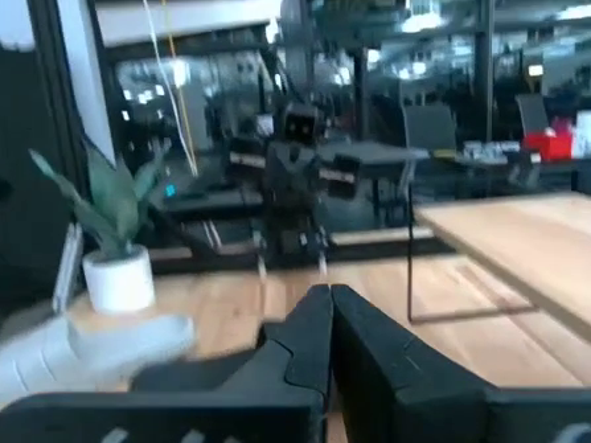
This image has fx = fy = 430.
Okay, the surface at (489,302) versus the surface at (238,200): which one's closer to the camera?
(a) the surface at (489,302) (b) the surface at (238,200)
(a) the surface at (489,302)

How far away does the surface at (13,146) sit from the point where this was shot?
(a) 692 centimetres (b) 453 centimetres (c) 296 centimetres (d) 193 centimetres
(c) 296 centimetres

Distance of the surface at (13,146) relative to the surface at (489,302)?
(a) 332 centimetres (b) 1027 centimetres (c) 189 centimetres (d) 584 centimetres
(a) 332 centimetres

What's nearer the camera in this picture, the surface at (380,397) or the surface at (31,341)?
(a) the surface at (380,397) (b) the surface at (31,341)
(a) the surface at (380,397)

